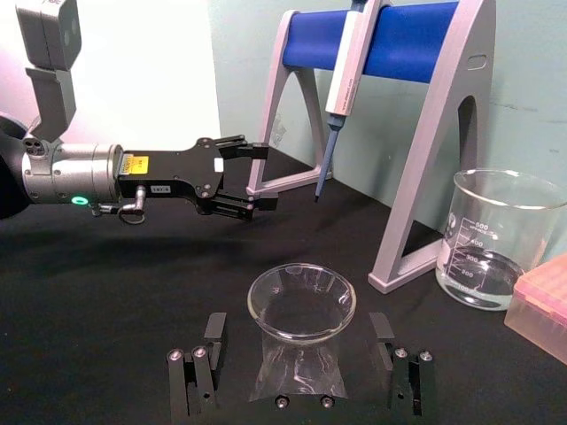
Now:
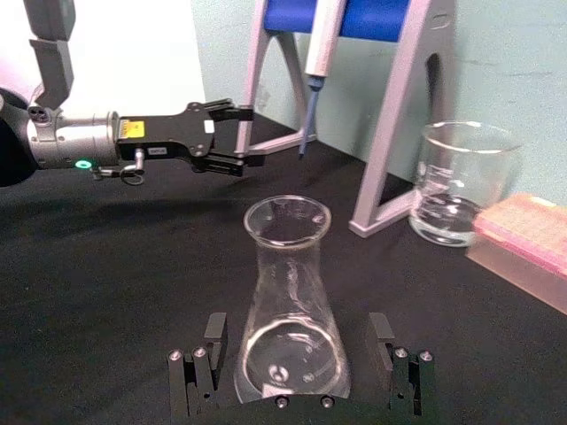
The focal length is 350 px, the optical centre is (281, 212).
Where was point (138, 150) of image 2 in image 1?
[140, 188]
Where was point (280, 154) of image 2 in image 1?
[294, 191]
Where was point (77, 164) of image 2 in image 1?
[73, 200]
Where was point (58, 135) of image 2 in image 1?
[55, 168]
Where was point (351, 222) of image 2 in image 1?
[370, 275]
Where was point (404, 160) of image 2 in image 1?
[431, 207]
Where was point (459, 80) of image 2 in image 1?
[492, 124]
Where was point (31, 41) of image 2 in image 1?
[27, 69]
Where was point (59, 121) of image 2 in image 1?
[57, 154]
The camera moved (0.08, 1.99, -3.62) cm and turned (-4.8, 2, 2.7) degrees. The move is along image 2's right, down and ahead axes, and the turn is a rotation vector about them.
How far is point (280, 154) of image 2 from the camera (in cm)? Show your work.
In image 1: (294, 191)
Lens distortion: small
With the camera's turn undone = (294, 191) rotated by (4.8, -2, -2.7) degrees = (280, 161)
Disparity in y = 161 - 154 = 7 px, too small to triangulate
Depth by eye: about 62.3 cm
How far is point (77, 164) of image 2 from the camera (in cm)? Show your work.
In image 1: (73, 200)
Lens distortion: small
With the camera's turn undone = (73, 200) rotated by (4.8, -2, -2.7) degrees = (54, 180)
Disparity in x = 54 - 77 = -23 px
Pixels from centre = 54 - 281 = -227 px
Depth = (focal length * move right - pixels from centre * move ahead) / disparity = (350 * 0.08 - (-227) * (-3.62)) / (-23) = (28 - 821.74) / (-23) = -793.74 / (-23) = 34.5 cm
